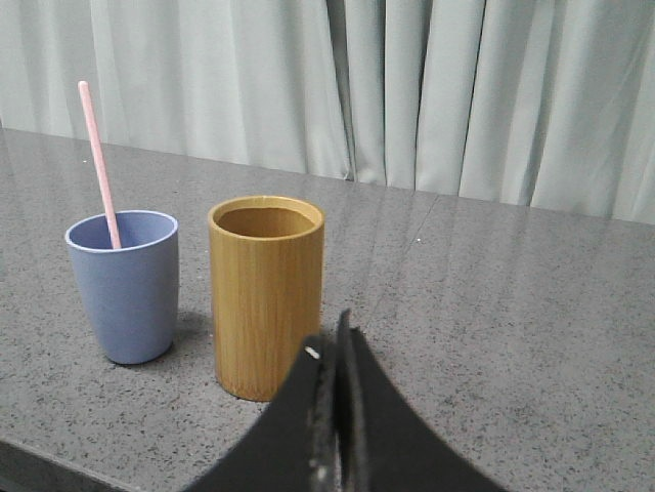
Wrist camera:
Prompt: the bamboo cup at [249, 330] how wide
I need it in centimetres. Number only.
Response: 7.6

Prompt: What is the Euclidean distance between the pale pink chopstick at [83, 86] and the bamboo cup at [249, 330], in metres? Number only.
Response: 0.240

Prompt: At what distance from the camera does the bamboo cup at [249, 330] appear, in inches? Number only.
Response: 13.5

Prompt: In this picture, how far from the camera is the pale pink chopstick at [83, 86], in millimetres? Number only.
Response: 407

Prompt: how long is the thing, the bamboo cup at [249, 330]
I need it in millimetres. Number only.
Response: 150

